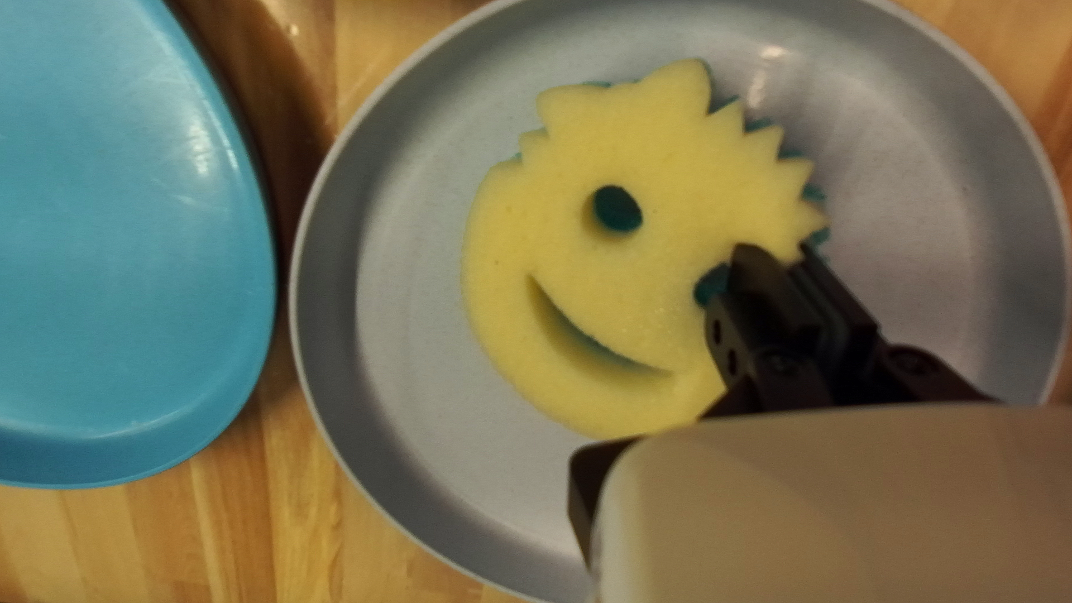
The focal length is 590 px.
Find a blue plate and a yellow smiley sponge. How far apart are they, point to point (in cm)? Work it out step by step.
Blue plate: pixel (139, 254), depth: about 21.8 cm
Yellow smiley sponge: pixel (642, 185), depth: about 14.9 cm
Difference across the image: about 17.3 cm
Depth difference = 21.8 - 14.9 = 6.9 cm
Total distance = sqrt(difference across the image^2 + depth difference^2) = sqrt(17.3^2 + 6.9^2) = 18.6 cm
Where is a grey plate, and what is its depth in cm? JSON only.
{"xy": [947, 252], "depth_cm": 19.5}
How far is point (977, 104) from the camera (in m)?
0.160
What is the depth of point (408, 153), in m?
0.191
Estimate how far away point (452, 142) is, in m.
0.191
